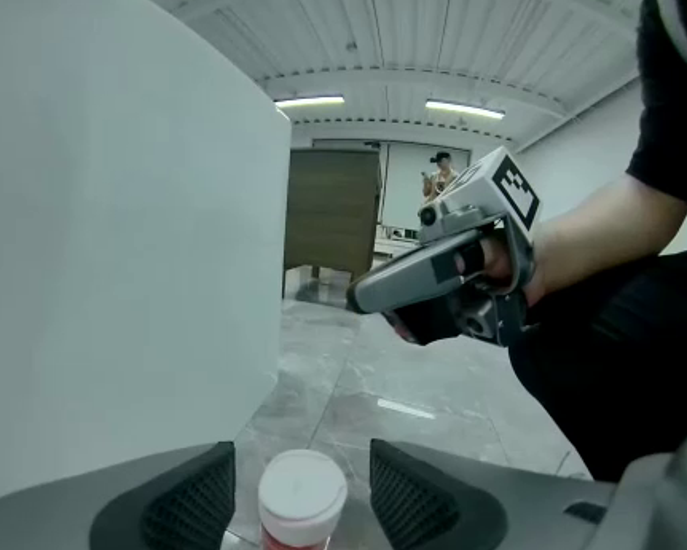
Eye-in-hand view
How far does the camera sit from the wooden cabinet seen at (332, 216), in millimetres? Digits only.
1168

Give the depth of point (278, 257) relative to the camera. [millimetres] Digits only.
499

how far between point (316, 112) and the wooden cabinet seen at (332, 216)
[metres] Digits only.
4.860

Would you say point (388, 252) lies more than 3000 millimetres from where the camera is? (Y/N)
Y

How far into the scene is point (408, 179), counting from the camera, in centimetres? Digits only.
533.2

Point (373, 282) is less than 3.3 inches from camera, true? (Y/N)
N

